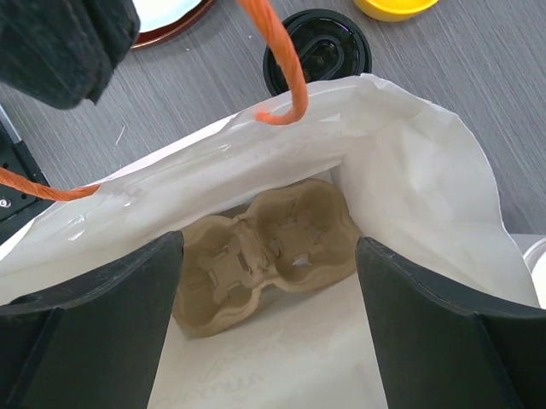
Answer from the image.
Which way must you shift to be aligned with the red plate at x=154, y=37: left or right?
That's left.
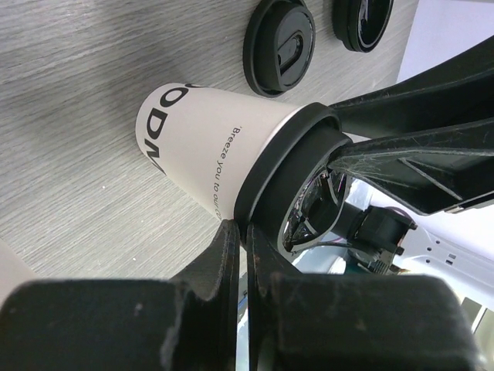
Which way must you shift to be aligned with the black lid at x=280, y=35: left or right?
That's right.
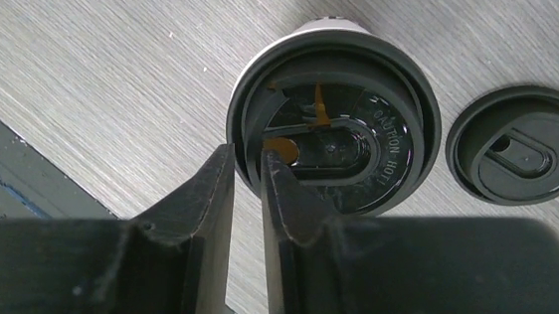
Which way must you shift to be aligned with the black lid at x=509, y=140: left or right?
That's right.
